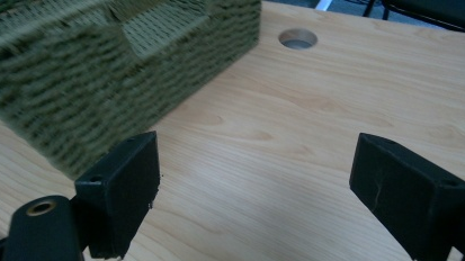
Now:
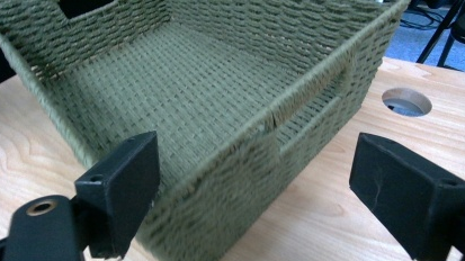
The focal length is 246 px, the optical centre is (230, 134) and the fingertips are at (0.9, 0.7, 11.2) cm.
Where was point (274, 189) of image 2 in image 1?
[154, 100]
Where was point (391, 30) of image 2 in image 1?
out of view
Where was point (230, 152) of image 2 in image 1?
[58, 27]
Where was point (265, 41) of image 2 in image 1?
out of view
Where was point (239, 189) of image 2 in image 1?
[93, 79]
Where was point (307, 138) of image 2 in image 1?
[179, 52]
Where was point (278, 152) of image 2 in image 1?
[135, 52]
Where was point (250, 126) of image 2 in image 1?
[80, 9]
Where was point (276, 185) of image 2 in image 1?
[155, 95]
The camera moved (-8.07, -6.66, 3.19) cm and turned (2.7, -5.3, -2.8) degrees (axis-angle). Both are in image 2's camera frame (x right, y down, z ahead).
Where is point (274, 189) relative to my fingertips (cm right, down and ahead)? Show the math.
Match in image 1: (154, 100)
Lens distortion: small
Corrected for the turn = (154, 100) rotated by (-2.7, 5.3, 2.8) degrees = (180, 109)
Parallax in x = 180 - 274 = -94 px
Pixels from centre = 180 - 230 = -50 px
Depth = (focal length * move right - pixels from centre * move ahead) / parallax = (246 * (-8.07) - (-50) * 3.19) / (-94) = (-1985.22 - (-159.5)) / (-94) = -1825.72 / (-94) = 19.4 cm
Right of the camera = (x - centre x) * depth / focal length = (274 - 230) * 19.4 / 246 = 3.5 cm
Down from the camera = (y - centre y) * depth / focal length = (189 - 134) * 19.4 / 246 = 4.3 cm
Offset = (right, down, depth) - fingertips = (3.5, 4.3, 19.4) - (0.9, 0.7, 11.2) = (2.6, 3.6, 8.2) cm
Between the fingers? no
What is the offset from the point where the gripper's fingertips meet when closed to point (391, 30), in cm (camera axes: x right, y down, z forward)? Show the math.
Match in image 1: out of view, so can't triangulate
Estimated depth: about 20.9 cm
Right of the camera: about 13.8 cm
Down from the camera: about -9.0 cm
Offset = (right, down, depth) - fingertips = (13.8, -9.0, 20.9) - (0.9, 0.7, 11.2) = (12.9, -9.7, 9.7) cm
Between the fingers? no
